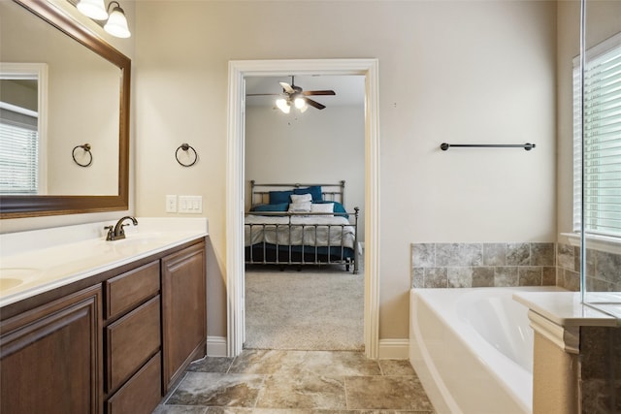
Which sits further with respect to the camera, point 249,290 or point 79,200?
point 249,290

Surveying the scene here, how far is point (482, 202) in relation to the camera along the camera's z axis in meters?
1.95

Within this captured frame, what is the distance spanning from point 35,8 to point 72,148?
0.66m

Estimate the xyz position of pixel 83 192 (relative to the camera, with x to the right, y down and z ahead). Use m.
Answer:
(-1.30, -0.08, 1.59)

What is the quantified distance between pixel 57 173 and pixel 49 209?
199 millimetres

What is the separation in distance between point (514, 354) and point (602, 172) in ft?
4.38

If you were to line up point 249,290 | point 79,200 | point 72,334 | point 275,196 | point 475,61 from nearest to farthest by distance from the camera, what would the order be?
point 72,334
point 79,200
point 475,61
point 249,290
point 275,196

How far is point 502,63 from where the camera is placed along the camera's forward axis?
1936mm

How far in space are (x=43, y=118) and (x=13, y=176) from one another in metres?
0.34

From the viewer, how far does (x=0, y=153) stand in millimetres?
1175

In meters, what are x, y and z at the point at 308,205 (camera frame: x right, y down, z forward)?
(-0.05, -0.04, 5.29)

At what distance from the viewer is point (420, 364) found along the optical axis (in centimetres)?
172

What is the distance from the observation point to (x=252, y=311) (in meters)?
2.73

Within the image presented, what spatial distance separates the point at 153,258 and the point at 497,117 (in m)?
2.33

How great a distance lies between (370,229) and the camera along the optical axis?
1.95 m

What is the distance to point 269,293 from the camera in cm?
325

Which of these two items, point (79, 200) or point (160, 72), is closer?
point (79, 200)

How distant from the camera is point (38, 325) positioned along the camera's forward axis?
81cm

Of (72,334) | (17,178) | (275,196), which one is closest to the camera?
(72,334)

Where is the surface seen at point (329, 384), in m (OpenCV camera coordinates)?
(0.11, 1.07, 1.67)

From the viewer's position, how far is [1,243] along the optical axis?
3.90 feet

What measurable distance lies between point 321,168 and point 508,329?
4554mm

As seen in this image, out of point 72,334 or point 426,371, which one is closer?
point 72,334
